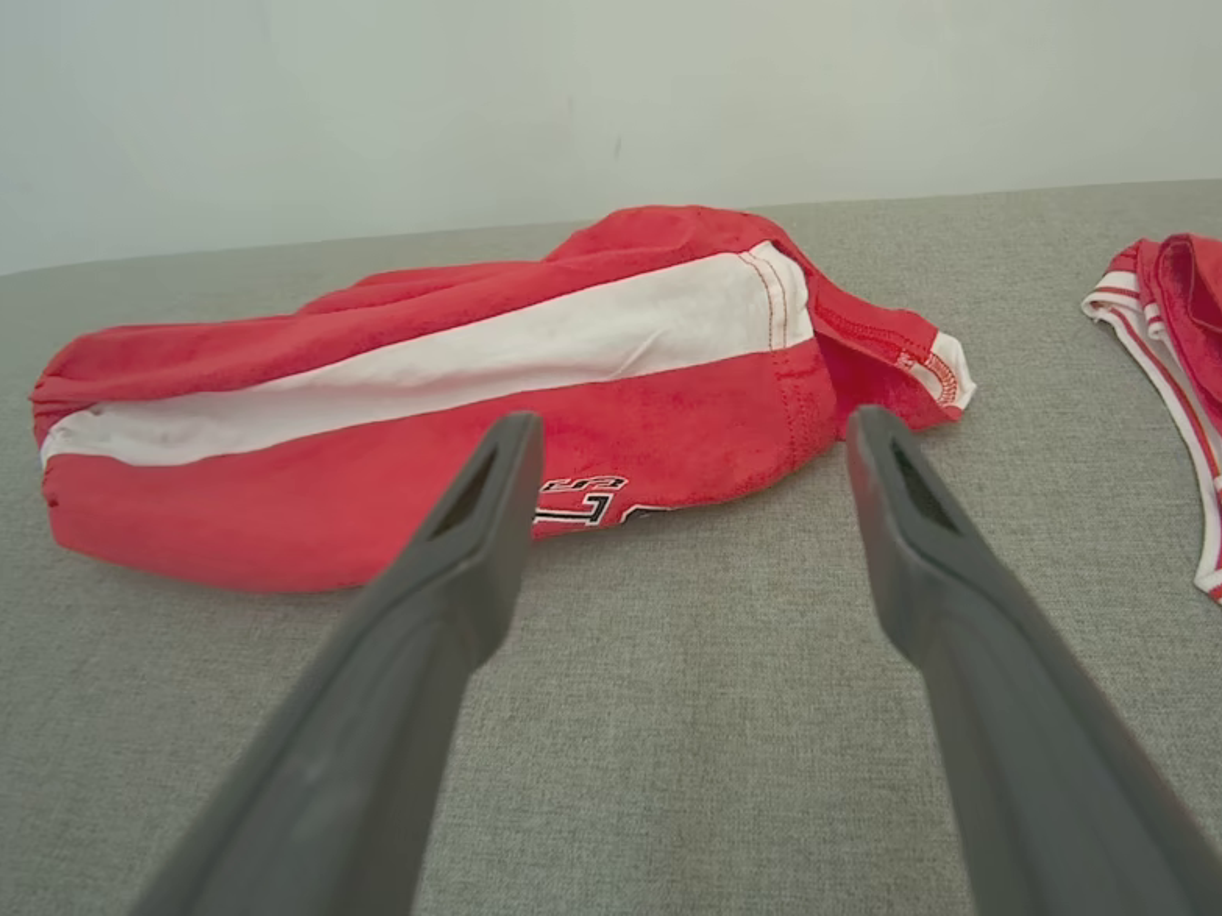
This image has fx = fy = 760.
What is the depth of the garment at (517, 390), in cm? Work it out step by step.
Real size ~ 30.8 cm
Edge pixels: (45, 500), (880, 307)
Size in pixels = sqrt((880 - 45)**2 + (500 - 307)**2) = 857 px
Distance = focal length * real size / size in pixels = 760 * 30.8 / 857 = 27.3 cm
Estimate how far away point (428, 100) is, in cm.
61.9
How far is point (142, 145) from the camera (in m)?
0.661
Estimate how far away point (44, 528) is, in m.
0.297
